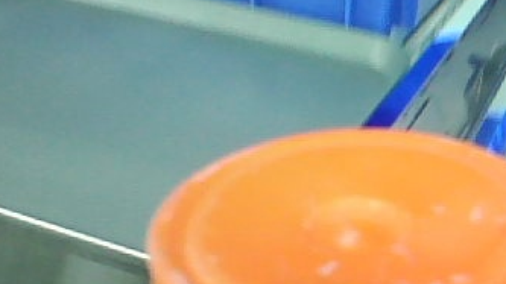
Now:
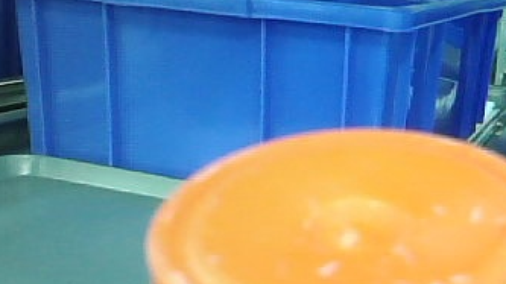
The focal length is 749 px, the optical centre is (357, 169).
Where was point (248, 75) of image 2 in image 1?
out of view
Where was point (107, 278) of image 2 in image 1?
[71, 116]
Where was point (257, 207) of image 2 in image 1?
moved
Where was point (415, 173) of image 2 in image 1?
moved
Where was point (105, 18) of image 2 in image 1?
out of view
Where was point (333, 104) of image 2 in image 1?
out of view
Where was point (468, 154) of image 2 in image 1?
moved
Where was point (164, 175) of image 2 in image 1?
out of view
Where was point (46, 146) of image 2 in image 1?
out of view
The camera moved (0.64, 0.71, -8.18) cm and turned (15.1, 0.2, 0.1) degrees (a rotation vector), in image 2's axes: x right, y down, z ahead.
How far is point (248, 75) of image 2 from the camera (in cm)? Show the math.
Match in image 1: out of view, so can't triangulate
Depth by eye ≈ 57.1 cm
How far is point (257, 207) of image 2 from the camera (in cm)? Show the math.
Match in image 1: it moved, so can't triangulate
Depth by eye ≈ 8.7 cm
